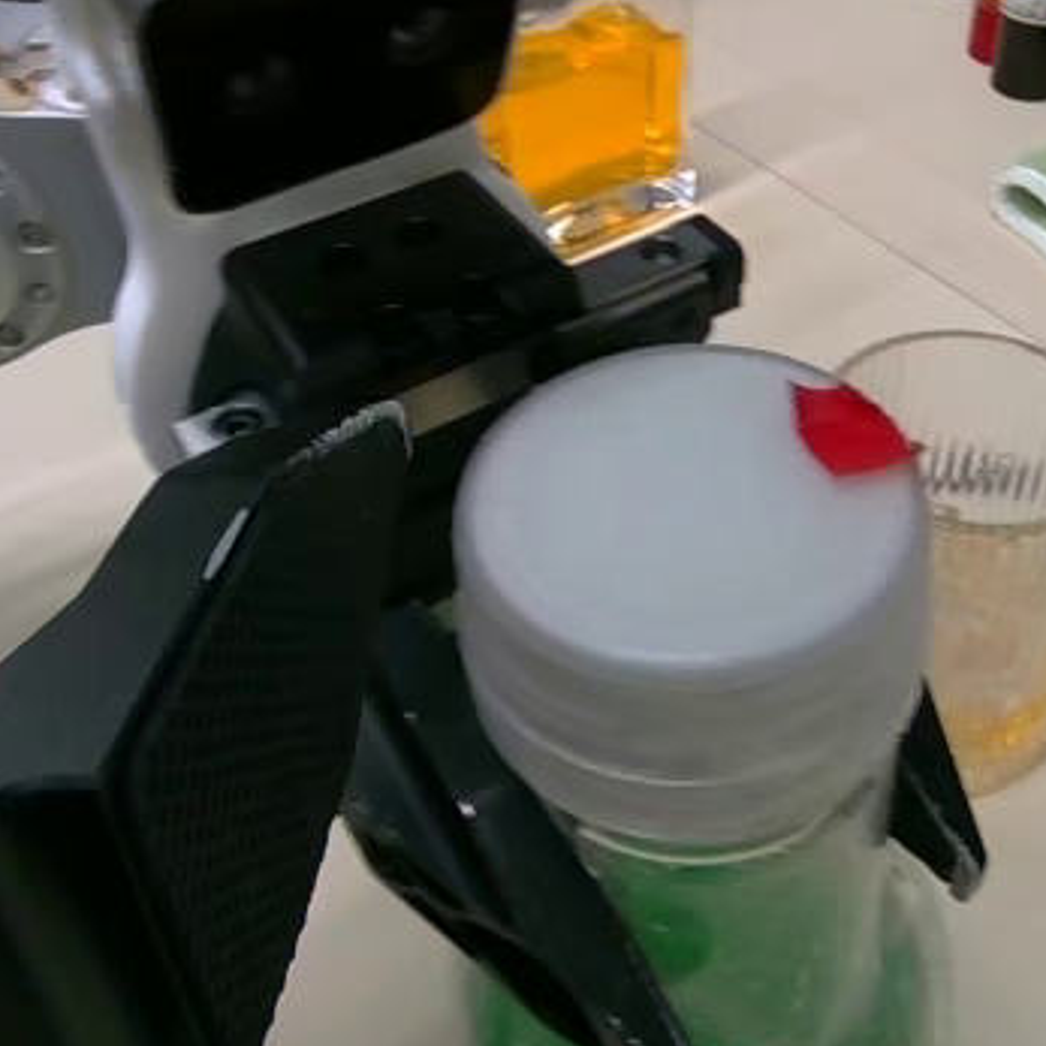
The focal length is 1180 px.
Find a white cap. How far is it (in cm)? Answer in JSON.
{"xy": [688, 610], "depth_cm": 8.6}
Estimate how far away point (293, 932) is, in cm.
7.4
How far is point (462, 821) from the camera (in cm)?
11.0
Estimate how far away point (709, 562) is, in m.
0.090
